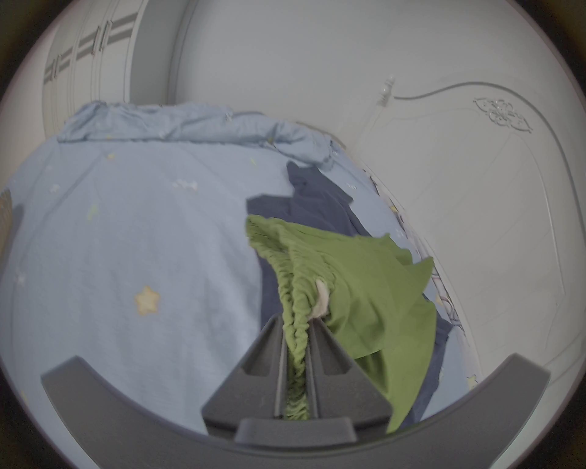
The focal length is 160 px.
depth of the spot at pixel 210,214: 10.2 in
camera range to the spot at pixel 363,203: 19.9 in
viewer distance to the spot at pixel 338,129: 49.2 in
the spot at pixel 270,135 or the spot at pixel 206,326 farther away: the spot at pixel 270,135
